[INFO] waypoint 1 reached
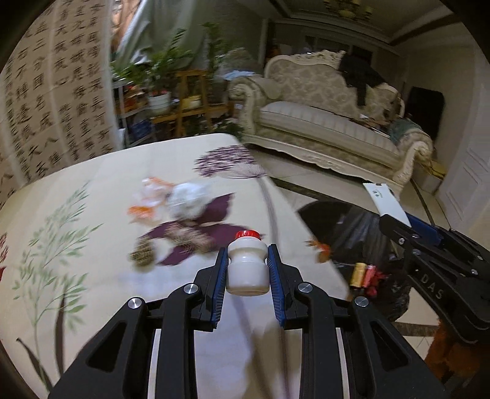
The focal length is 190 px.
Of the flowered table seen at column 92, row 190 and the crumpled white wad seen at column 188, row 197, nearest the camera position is the crumpled white wad.
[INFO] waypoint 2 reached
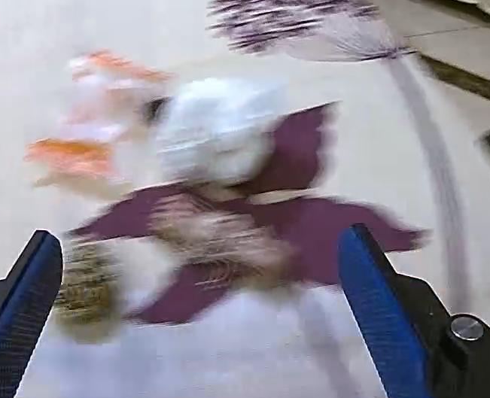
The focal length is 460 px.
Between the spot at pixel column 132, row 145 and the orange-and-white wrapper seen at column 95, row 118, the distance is 0.8 inches.
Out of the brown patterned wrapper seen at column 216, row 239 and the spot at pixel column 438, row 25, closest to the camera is the brown patterned wrapper seen at column 216, row 239.
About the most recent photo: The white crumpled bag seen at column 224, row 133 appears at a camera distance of 6.7 inches.
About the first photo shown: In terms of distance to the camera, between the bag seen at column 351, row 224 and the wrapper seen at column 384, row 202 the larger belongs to the bag.
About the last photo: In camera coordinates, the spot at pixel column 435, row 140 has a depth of 8.1 inches.
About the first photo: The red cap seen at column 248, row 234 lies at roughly 4.7 inches from the camera.
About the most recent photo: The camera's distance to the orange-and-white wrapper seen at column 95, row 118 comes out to 7.6 inches.
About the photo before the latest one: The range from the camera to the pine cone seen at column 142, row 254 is 6.8 inches.
